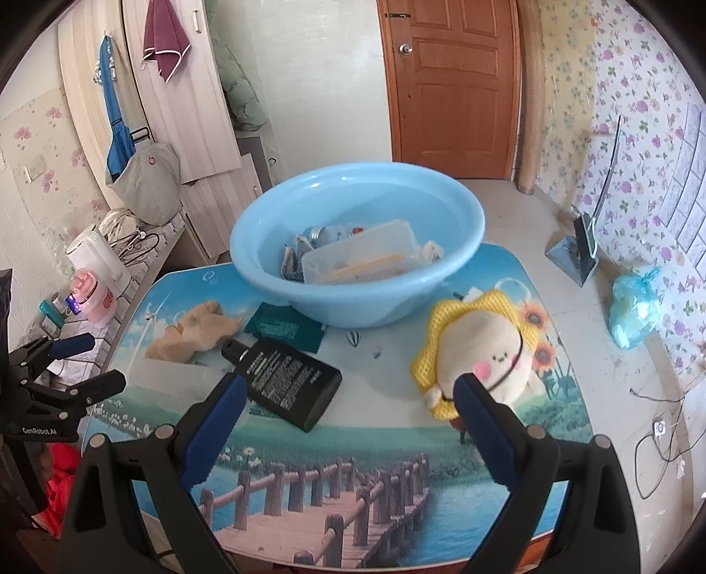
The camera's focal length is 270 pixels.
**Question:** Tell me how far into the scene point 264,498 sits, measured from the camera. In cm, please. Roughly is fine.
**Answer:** 16 cm

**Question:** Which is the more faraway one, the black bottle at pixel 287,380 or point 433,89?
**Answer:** Point 433,89

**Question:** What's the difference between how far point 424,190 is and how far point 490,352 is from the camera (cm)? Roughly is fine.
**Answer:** 15 cm

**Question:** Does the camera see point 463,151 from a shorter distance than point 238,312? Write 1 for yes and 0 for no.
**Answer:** 0

